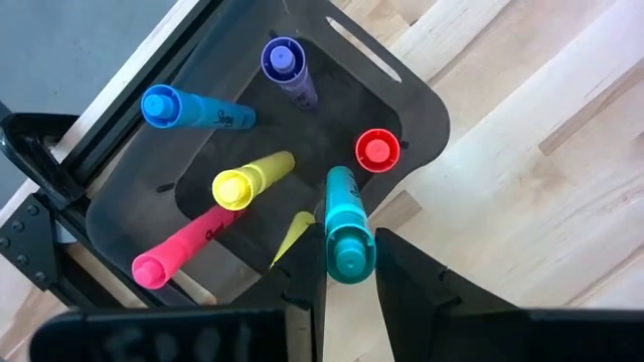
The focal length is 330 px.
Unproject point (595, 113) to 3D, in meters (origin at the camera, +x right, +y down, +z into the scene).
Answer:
(0.202, -0.053, 0.241)

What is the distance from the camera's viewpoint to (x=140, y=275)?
15.1cm

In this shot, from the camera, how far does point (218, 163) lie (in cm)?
26.6

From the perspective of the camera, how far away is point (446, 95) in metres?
0.247

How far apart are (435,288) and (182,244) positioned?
14.7 centimetres

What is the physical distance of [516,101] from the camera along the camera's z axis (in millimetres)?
244

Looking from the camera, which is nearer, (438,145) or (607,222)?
(438,145)

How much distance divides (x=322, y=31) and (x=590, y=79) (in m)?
0.201

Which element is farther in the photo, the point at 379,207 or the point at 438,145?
the point at 379,207

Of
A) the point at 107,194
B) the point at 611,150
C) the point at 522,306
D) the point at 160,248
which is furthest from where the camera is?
the point at 522,306

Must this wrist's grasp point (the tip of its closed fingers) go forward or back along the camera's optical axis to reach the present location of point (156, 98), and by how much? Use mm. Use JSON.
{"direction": "forward", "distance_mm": 26}

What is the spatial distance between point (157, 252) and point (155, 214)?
13.5 centimetres

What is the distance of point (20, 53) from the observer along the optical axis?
1119 millimetres

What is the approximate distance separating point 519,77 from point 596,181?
10.1 centimetres

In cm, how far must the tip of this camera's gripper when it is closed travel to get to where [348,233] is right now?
0.8

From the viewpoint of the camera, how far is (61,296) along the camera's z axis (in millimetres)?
276

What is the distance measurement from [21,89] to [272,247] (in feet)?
4.596

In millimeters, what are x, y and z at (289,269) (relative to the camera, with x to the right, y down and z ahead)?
(-8, 19, 74)

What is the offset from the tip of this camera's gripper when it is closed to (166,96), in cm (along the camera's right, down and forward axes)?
(-7.8, -5.7, 3.0)

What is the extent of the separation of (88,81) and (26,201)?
1.101 m

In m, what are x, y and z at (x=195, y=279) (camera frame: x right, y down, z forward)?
(-0.114, 0.084, 0.286)

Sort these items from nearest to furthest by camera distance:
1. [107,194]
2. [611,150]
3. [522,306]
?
1. [107,194]
2. [611,150]
3. [522,306]

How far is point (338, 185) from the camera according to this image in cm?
14.8

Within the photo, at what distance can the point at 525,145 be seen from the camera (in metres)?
0.249

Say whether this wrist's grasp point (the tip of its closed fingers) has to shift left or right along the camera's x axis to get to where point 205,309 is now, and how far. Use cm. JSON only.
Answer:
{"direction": "left", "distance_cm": 2.4}

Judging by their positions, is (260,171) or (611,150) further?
(611,150)

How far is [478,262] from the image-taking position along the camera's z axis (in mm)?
267
